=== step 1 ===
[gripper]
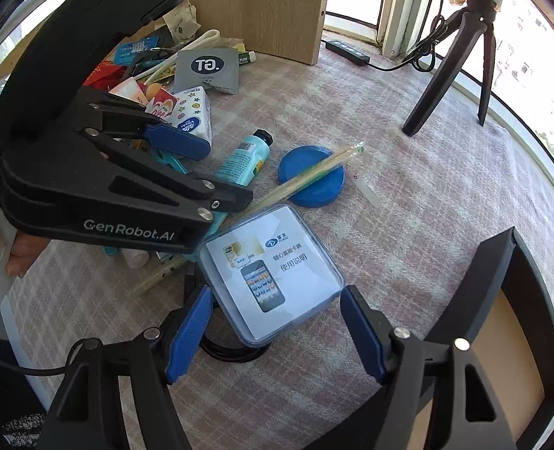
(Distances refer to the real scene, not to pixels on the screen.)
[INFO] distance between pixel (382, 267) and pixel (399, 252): 1.9 centimetres
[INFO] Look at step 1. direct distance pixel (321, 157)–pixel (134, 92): 19.5 centimetres
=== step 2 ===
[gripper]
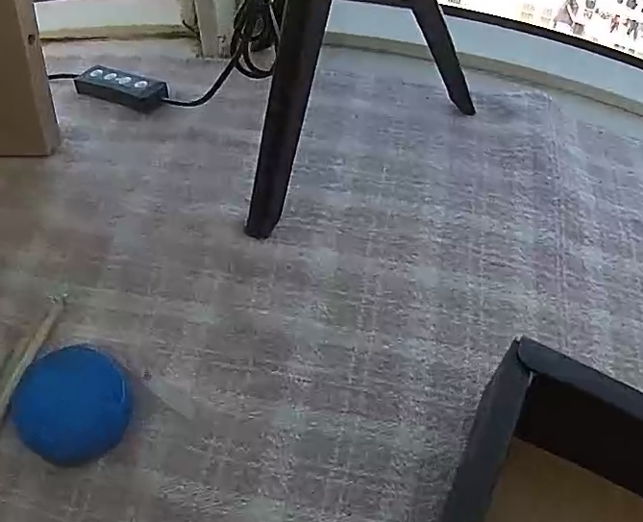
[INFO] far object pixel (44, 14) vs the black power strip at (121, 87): pixel (44, 14)
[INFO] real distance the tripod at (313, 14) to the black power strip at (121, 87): 15.8 centimetres
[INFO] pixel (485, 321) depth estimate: 25.9 centimetres
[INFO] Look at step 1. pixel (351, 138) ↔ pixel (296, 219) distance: 10.4 centimetres
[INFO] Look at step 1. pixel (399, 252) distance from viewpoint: 15.1 centimetres
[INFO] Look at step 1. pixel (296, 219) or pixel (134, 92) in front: pixel (296, 219)
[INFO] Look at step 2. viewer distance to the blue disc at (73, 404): 21.1 centimetres
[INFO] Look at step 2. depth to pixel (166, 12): 39.5 centimetres
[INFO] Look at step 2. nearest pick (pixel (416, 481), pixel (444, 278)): pixel (416, 481)
